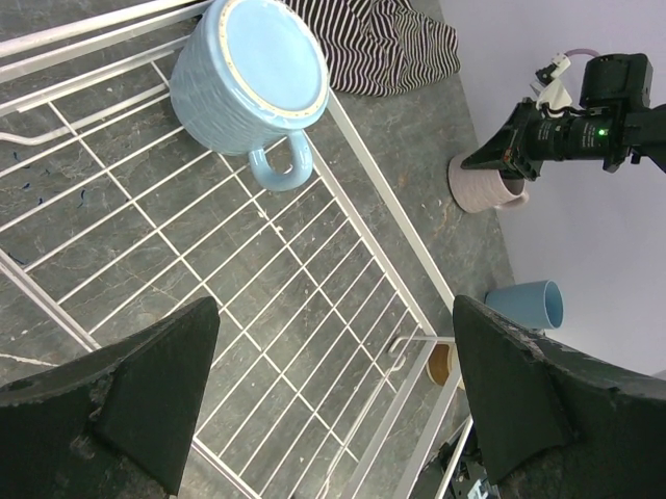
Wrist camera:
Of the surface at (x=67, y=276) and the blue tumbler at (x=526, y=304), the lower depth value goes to the surface at (x=67, y=276).
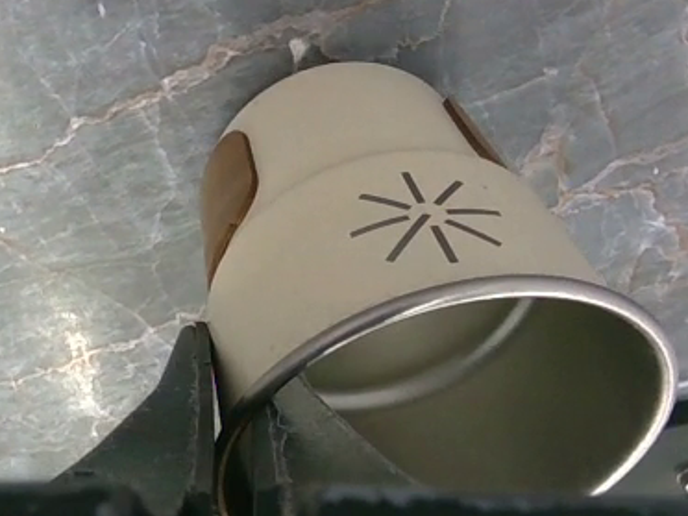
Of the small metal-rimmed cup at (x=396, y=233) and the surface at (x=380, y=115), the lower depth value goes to the small metal-rimmed cup at (x=396, y=233).
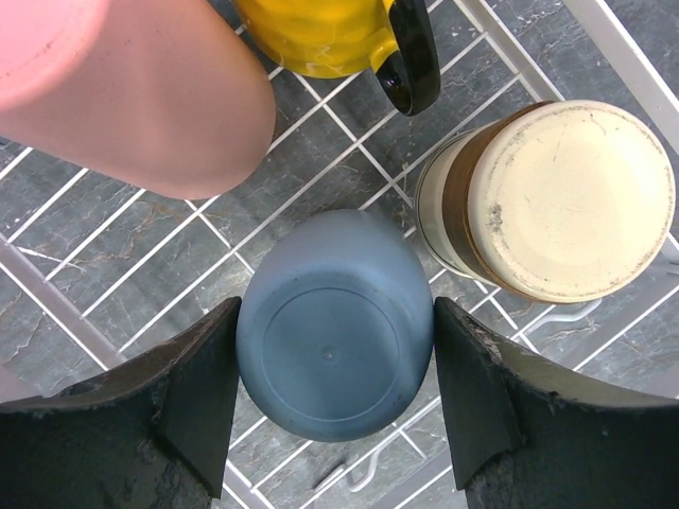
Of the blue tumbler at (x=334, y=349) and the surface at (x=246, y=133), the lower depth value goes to the blue tumbler at (x=334, y=349).
